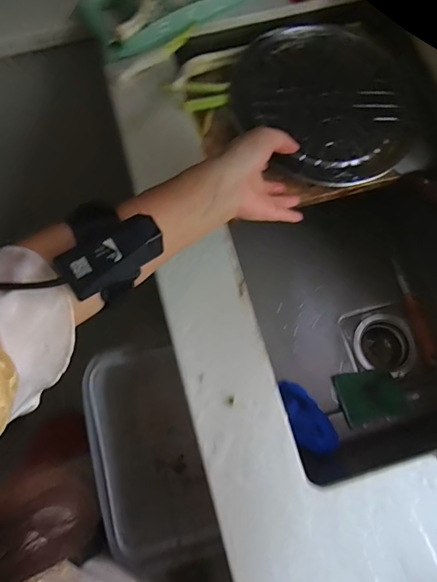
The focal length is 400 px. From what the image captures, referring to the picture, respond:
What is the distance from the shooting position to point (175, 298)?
44.4 centimetres

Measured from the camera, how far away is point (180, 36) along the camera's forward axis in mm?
551

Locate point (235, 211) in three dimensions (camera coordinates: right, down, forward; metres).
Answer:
(0.015, -0.070, 0.355)

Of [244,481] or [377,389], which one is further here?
[377,389]

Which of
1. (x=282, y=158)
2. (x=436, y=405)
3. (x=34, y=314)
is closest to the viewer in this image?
(x=34, y=314)

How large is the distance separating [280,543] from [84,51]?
29.75 inches

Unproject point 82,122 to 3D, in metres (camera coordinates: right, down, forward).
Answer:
(-0.260, -0.321, 0.766)

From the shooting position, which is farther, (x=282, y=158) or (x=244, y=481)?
(x=282, y=158)

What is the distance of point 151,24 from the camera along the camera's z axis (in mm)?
539

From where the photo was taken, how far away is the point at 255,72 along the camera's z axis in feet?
1.953

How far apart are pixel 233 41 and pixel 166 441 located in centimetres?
66.2

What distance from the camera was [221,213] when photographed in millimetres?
346

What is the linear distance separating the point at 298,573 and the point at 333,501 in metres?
0.072

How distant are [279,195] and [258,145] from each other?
0.120 metres

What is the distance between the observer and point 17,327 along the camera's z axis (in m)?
0.261

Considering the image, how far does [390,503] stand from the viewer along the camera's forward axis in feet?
1.293

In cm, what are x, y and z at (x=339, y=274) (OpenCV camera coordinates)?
(21.1, -2.9, 70.3)

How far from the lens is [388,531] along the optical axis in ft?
1.274

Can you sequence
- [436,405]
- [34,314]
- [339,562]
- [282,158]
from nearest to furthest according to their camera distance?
[34,314] < [339,562] < [282,158] < [436,405]

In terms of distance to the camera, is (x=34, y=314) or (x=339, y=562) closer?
(x=34, y=314)

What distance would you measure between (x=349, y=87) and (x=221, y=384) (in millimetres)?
473

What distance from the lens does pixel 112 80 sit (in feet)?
1.770

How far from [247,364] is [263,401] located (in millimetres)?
42
